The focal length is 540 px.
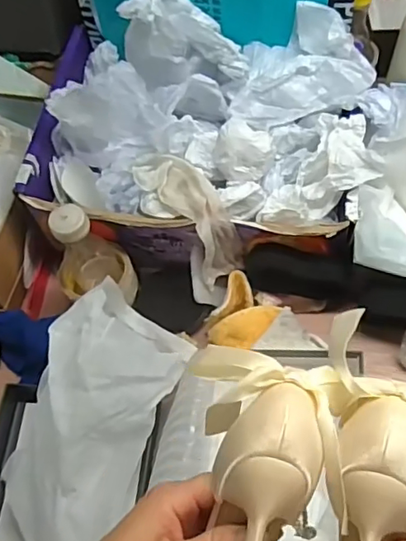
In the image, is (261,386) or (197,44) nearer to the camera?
(261,386)

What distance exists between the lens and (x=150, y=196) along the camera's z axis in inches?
25.45

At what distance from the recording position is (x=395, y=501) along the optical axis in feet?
0.917

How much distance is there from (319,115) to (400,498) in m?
0.505

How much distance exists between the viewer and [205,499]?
32.1 cm

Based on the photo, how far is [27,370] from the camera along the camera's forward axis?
0.701 meters

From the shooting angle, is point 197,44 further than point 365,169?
Yes

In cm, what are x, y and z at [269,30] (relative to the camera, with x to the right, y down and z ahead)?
(8.7, -30.6, 71.2)

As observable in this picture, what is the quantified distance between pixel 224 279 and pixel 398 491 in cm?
44.0

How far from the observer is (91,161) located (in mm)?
755

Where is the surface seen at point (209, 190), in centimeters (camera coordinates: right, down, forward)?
(0.9, -8.9, 62.4)

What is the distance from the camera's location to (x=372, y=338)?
68.1 centimetres

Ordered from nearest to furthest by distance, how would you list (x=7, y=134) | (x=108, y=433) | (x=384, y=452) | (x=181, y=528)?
(x=384, y=452) → (x=181, y=528) → (x=108, y=433) → (x=7, y=134)

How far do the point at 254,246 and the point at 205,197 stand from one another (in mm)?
94

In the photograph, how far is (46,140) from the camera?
2.397ft

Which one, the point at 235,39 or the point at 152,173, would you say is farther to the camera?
the point at 235,39

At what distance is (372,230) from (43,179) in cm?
41.1

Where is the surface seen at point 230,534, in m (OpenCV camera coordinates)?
(0.016, 0.154, 0.308)

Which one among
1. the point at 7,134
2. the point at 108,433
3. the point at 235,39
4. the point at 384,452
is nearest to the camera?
the point at 384,452

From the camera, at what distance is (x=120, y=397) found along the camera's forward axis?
0.567 m

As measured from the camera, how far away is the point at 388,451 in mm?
281

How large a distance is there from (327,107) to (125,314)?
36.0 cm

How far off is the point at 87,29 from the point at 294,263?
0.449m
